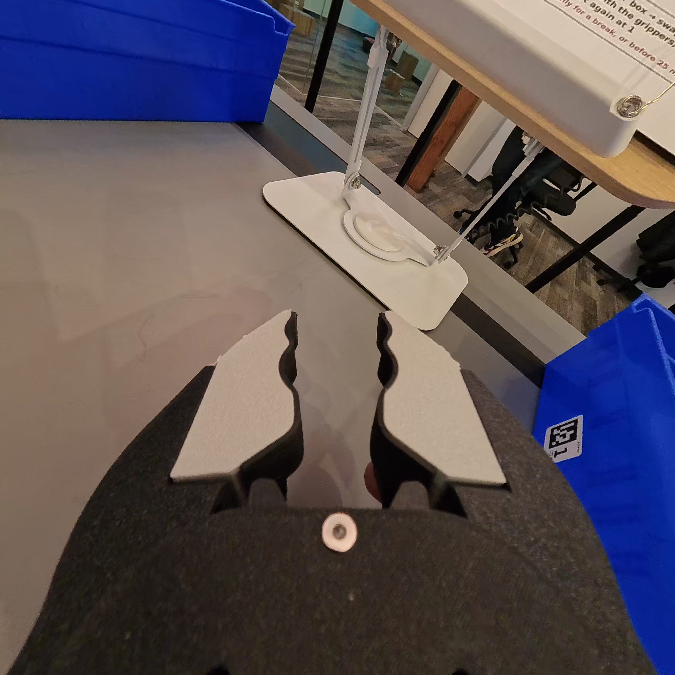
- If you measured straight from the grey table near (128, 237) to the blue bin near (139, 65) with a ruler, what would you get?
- It comes to 16.9 cm.
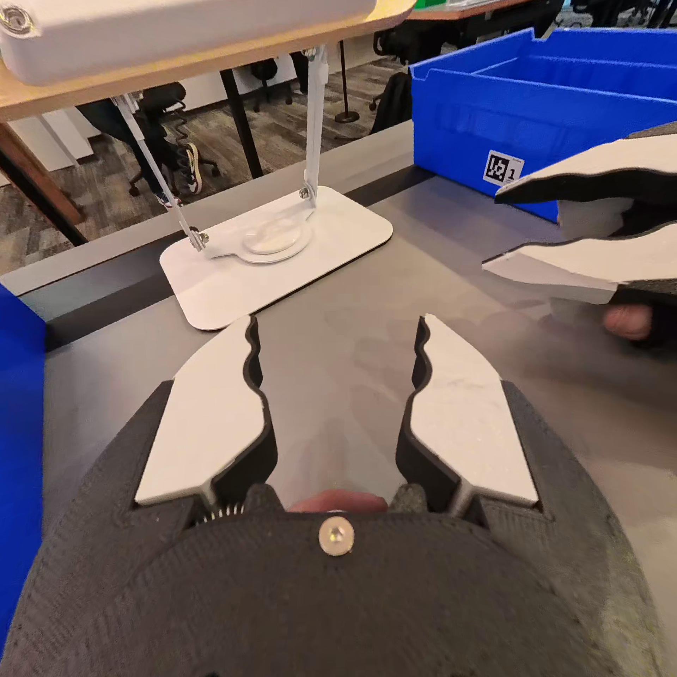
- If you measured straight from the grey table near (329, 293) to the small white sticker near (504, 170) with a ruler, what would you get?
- It comes to 22.7 cm.
